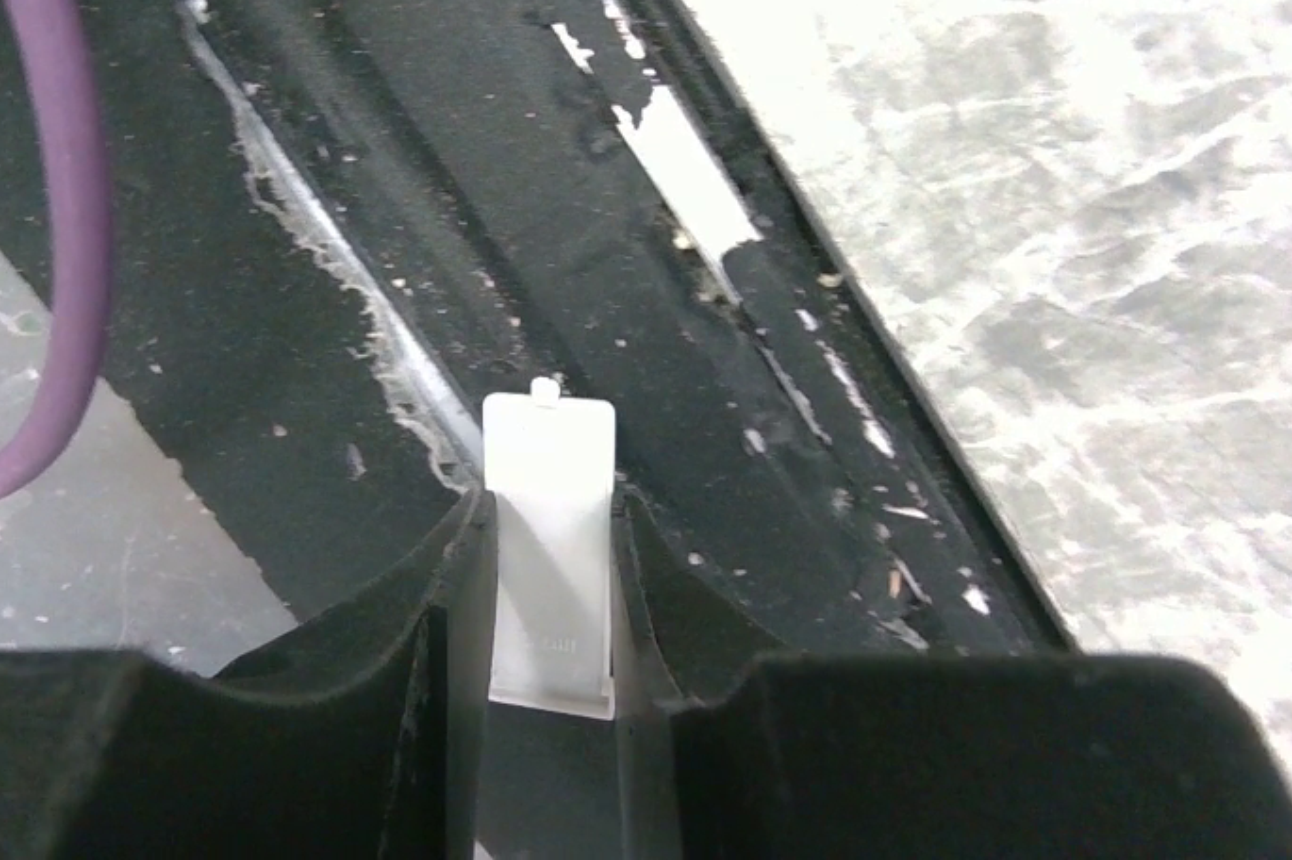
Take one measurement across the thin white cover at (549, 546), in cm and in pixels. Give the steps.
Real size ≈ 5.8 cm
Endpoints: (549, 380), (549, 710)
Apparent size = 710 - 380 = 330 px
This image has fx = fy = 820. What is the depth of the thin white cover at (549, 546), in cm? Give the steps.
Depth = focal length · real size / apparent size = 820 · 5.8 / 330 = 14.4 cm
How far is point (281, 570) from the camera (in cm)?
16.3
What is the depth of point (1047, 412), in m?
0.14
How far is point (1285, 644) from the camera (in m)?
0.15
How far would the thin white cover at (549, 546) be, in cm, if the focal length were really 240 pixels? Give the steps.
Depth = focal length · real size / apparent size = 240 · 5.8 / 330 = 4.2 cm
